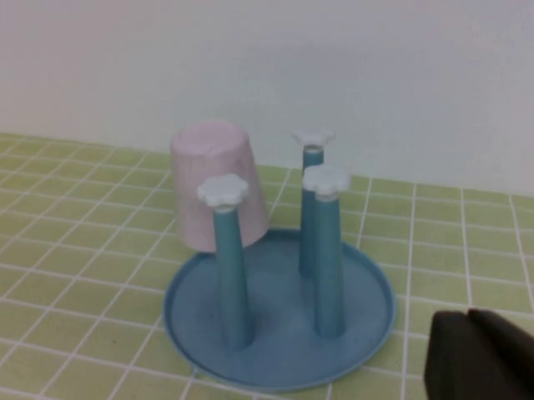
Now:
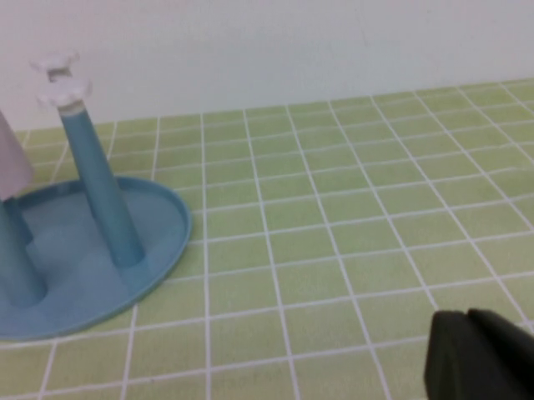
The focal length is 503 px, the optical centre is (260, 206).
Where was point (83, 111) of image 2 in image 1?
[337, 199]
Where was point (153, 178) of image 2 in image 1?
[358, 245]
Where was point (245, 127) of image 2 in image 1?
[461, 210]
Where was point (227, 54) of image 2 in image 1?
[461, 133]
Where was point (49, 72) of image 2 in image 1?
[306, 146]
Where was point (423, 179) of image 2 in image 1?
out of view
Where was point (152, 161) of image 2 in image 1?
[359, 224]
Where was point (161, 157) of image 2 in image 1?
[369, 223]
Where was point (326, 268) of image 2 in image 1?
out of view
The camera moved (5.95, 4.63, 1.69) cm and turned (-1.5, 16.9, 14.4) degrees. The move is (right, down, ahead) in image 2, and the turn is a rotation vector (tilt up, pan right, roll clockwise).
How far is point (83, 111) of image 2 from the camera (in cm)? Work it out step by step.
In image 1: (337, 199)
Lens distortion: small
Without the rotation = (337, 199) rotated by (1.5, -16.9, -14.4) degrees = (183, 186)
Shift in x = 183 − 83 = 100 px
Pixels from centre = 183 − 260 = -77 px
Depth = (focal length × move right − pixels from centre × move ahead) ÷ shift = (503 × 5.95 − (-77) × 1.69) ÷ 100 = (2992.85 − (-130.13)) ÷ 100 = 3122.98 ÷ 100 = 31.2 cm
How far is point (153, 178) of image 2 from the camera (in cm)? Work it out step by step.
In image 1: (358, 245)
Lens distortion: small
Without the rotation = (358, 245) rotated by (1.5, -16.9, -14.4) degrees = (215, 225)
Shift in x = 215 − 153 = 62 px
Pixels from centre = 215 − 260 = -45 px
Depth = (focal length × move right − pixels from centre × move ahead) ÷ shift = (503 × 5.95 − (-45) × 1.69) ÷ 62 = (2992.85 − (-76.05)) ÷ 62 = 3068.9 ÷ 62 = 49.5 cm
